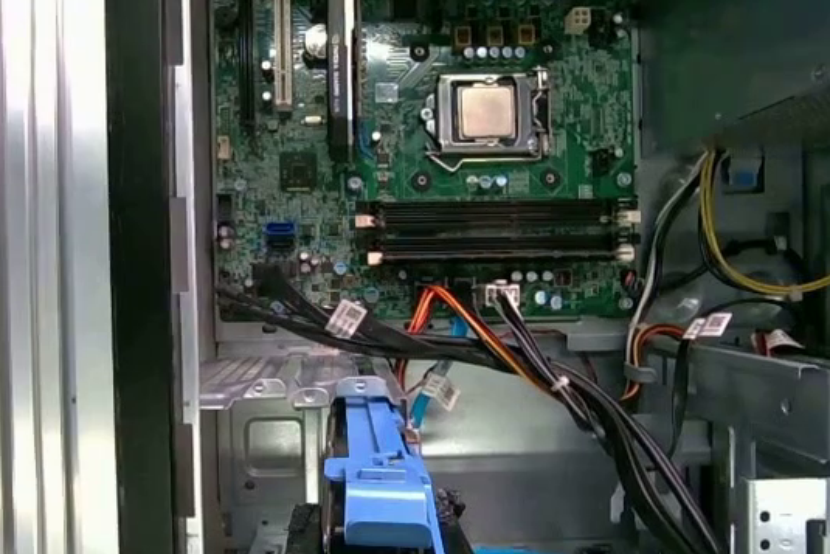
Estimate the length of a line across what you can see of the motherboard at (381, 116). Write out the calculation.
Real size ≈ 24.4 cm
Endpoints: (216, 116), (632, 116)
Apparent size = 632 − 216 = 416 px
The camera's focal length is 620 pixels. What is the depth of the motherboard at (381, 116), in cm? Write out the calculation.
Depth = focal length × real size / apparent size = 620 × 24.4 / 416 = 36.4 cm
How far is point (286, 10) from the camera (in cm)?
35.1
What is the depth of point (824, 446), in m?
0.222
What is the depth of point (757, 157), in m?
0.366
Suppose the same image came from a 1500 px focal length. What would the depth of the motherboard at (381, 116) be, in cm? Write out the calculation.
Depth = focal length × real size / apparent size = 1500 × 24.4 / 416 = 88.0 cm
